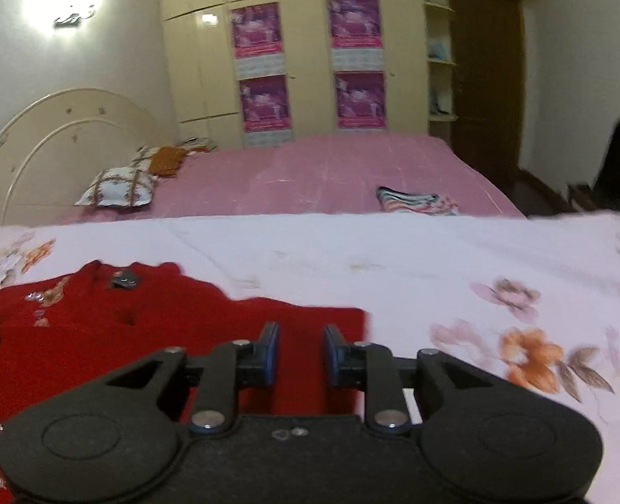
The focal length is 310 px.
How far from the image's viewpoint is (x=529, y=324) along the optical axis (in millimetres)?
181

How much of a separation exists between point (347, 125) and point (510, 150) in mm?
1789

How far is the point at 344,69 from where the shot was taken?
2042 mm

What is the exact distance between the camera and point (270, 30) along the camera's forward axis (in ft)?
6.223

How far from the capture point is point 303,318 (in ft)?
0.576

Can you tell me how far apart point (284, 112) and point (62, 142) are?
1.646 meters

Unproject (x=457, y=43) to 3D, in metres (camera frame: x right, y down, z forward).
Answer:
(1.349, -1.885, 2.099)

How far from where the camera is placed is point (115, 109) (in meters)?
1.506

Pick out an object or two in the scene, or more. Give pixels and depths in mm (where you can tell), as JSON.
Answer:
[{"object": "red knitted sweater", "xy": [80, 349]}, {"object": "cream wardrobe", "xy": [304, 58], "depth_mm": 2014}]

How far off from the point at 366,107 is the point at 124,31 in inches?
75.47

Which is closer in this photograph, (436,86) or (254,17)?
(254,17)

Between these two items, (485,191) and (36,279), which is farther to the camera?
(485,191)

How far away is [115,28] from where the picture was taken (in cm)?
135.7

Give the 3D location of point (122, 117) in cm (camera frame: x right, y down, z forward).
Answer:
(-119.2, -87.3, 159.1)

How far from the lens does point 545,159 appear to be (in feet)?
7.320

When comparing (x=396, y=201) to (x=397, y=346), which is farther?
(x=396, y=201)

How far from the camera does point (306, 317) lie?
176 millimetres

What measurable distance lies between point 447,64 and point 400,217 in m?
2.684
